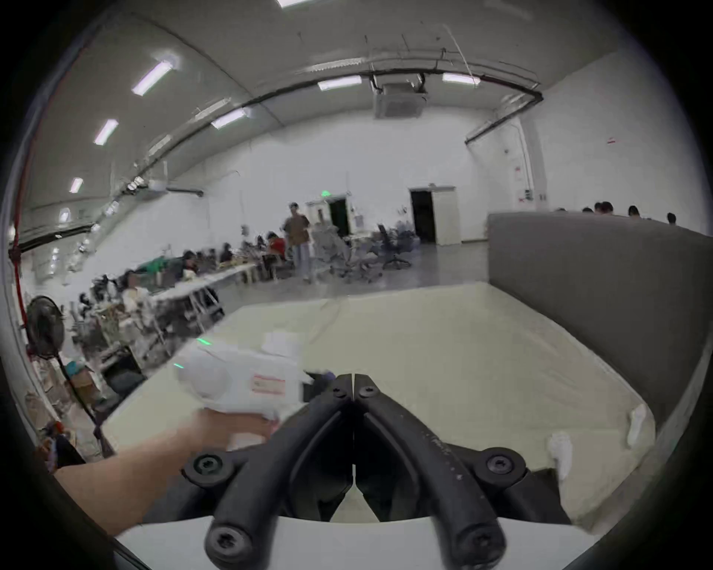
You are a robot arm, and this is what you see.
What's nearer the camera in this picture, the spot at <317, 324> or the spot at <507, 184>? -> The spot at <317, 324>.
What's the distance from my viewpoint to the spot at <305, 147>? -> 6.57 meters.
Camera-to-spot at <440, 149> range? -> 5.74 meters.
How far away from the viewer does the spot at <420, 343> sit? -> 0.86 meters.
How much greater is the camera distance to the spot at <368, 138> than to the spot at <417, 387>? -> 5.53 meters.
